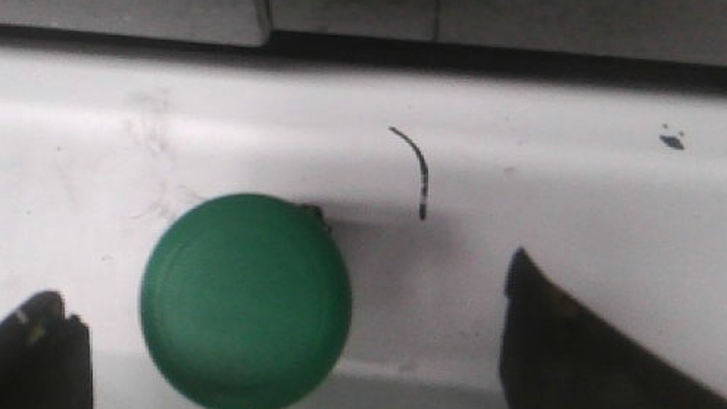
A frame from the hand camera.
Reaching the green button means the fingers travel 0.9 centimetres left, 0.1 centimetres up and 1.6 centimetres forward.
